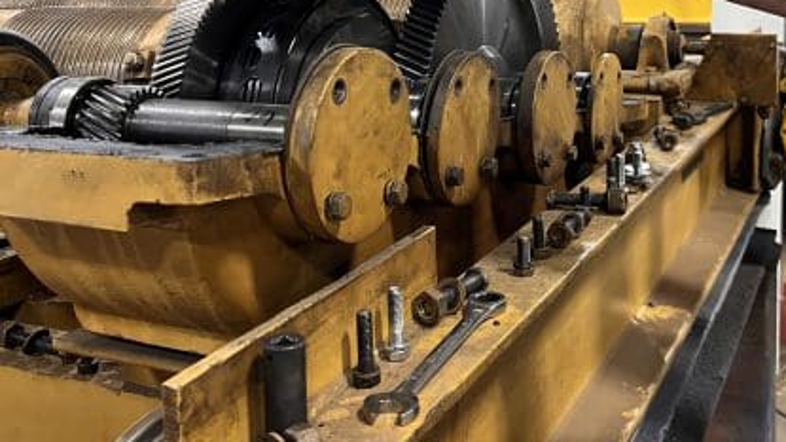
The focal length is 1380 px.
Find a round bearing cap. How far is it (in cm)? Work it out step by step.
Pixel: (347, 145)
Opposite edges: (330, 239), (362, 50)
Size in pixels = sqrt((362 - 330)^2 + (239 - 50)^2) = 192 px
Actual size: about 21.3 cm
Distance = focal length * actual size / size in pixels = 1380 * 21.3 / 192 = 153.1 cm
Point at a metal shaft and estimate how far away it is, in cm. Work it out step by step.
Pixel: (205, 122)
Opposite edges: (127, 122), (285, 122)
Size in pixels = 285 - 127 = 158 px
Actual size: about 17.6 cm
Distance = focal length * actual size / size in pixels = 1380 * 17.6 / 158 = 153.7 cm
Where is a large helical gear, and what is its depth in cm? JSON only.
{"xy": [220, 14], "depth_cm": 177.1}
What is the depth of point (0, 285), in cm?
193.3
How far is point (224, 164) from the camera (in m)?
1.411
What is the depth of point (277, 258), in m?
1.608
